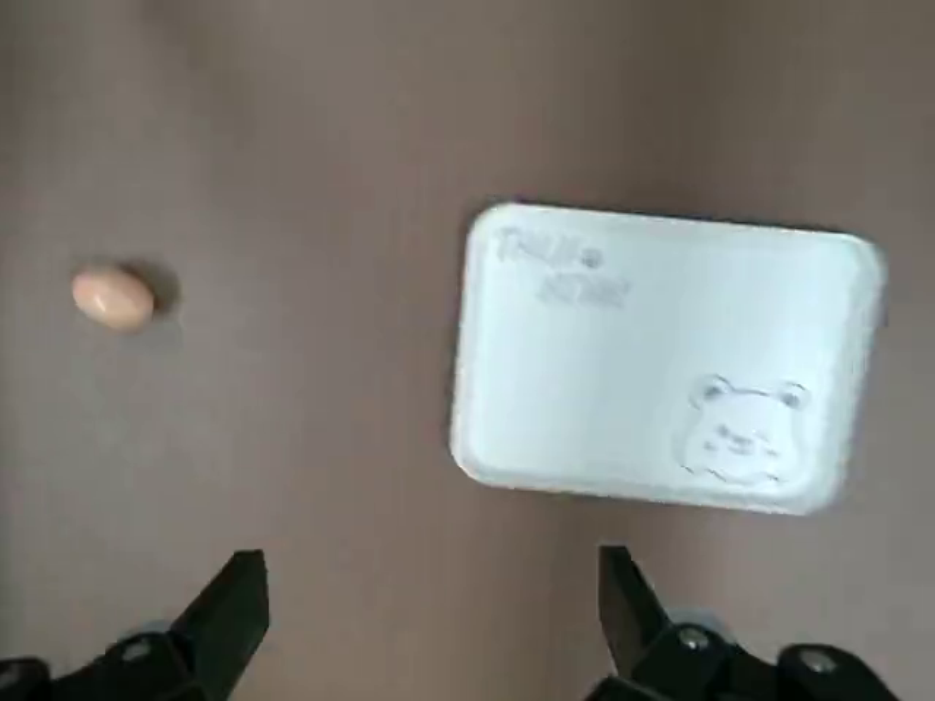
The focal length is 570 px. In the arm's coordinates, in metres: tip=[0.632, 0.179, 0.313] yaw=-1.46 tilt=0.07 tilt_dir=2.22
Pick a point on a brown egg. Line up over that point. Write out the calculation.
Brown egg: pixel (114, 298)
Going straight down, the gripper lands at: (482, 364)
Gap right in the picture ≈ -0.279 m
Gap up in the picture ≈ 0.056 m
Picture right, in the arm's axes = (cos(yaw), sin(yaw)) = (cos(-1.46), sin(-1.46)) = (0.111, -0.994)
Picture up, in the arm's axes = (-sin(yaw), cos(yaw)) = (0.994, 0.111)
Move = gap right × picture right + gap up × picture up = -0.279 × (0.111, -0.994) + 0.056 × (0.994, 0.111) = (0.025, 0.284) m
New position = tip + move = (0.632, 0.179) + (0.025, 0.284) = (0.657, 0.463) m
Length of the move = √(0.025² + 0.284²) = 0.285 m
Lined up already (within 0.02 m)? 0.285 ≥ 0.02, so no
